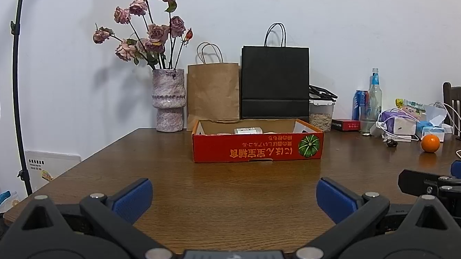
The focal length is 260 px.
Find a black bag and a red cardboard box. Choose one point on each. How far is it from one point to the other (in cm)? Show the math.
Black bag: pixel (275, 73), depth: about 94.2 cm
Red cardboard box: pixel (295, 140), depth: about 62.4 cm
Offset across the image: about 21.9 cm
Depth offset = 94.2 - 62.4 = 31.8 cm
Distance = sqrt(offset across the image^2 + depth offset^2) = sqrt(21.9^2 + 31.8^2) = 38.6 cm
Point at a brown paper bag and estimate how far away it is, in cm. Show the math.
Position in the image: (212, 84)
Opposite edges: (187, 86), (238, 86)
Apparent size = 238 - 187 = 51 px
True size: about 20.8 cm
Distance from the camera = focal length * true size / apparent size = 260 * 20.8 / 51 = 106.0 cm
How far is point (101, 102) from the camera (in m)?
1.064
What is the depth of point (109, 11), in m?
1.003
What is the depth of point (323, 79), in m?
1.053
